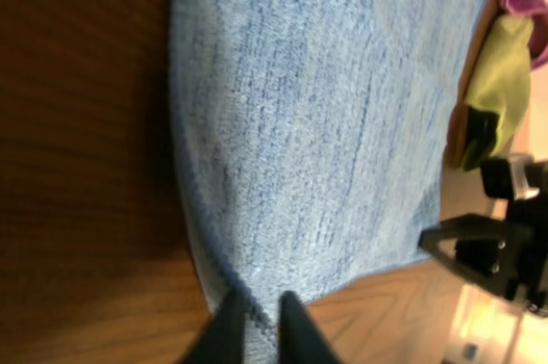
[request] What's the image-vertical offset of the cloth at <315, 81> from the gripper's line in the wrist camera?
[reply] 5.0 centimetres up
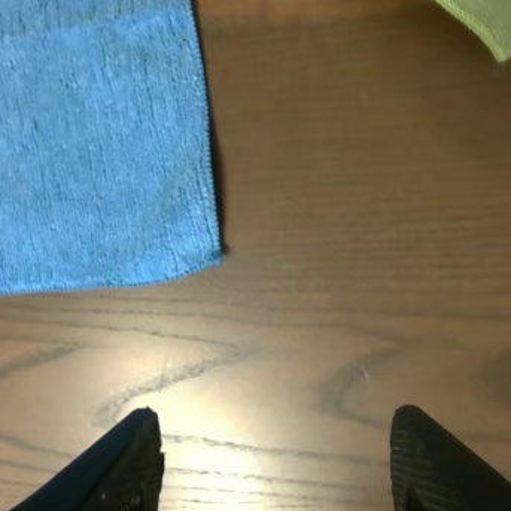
[request] What's the image-vertical offset of the cloth at <3, 148> from the gripper's line in the wrist camera?
[reply] 1.5 centimetres up
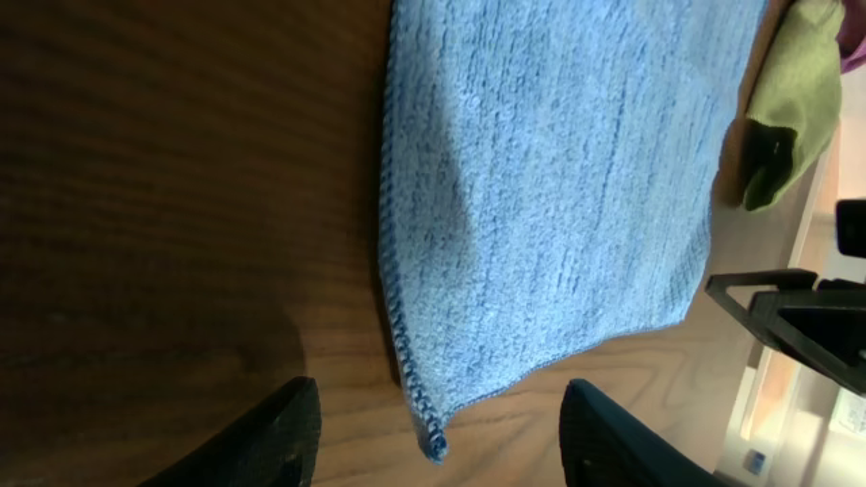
[request] What's the image-vertical offset of the cloth at <560, 99> from the gripper's line in the wrist camera?
[reply] 5.0 centimetres up
